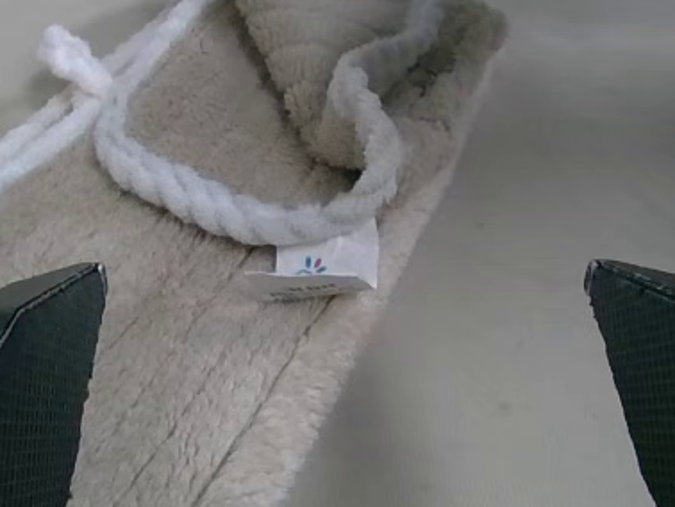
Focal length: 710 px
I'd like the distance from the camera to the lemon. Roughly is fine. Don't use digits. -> not found
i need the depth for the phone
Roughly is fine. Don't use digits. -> phone not found
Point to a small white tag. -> (313, 268)
